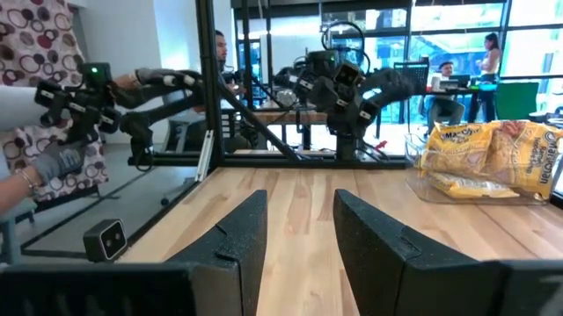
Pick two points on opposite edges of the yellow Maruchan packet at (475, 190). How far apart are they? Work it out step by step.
Physical size ≈ 16.1 cm
Endpoints: (428, 182), (516, 197)
Size in pixels = √((516 − 428)² + (197 − 182)²) = 89 px
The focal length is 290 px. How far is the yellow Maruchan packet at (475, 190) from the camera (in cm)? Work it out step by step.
Depth = focal length × physical size / size in pixels = 290 × 16.1 / 89 = 52.5 cm
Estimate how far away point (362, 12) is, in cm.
318.2
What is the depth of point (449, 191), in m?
0.54
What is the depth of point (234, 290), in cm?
5.8
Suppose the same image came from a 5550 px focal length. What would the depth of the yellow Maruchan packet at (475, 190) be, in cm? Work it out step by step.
Depth = focal length × physical size / size in pixels = 5550 × 16.1 / 89 = 1004.0 cm
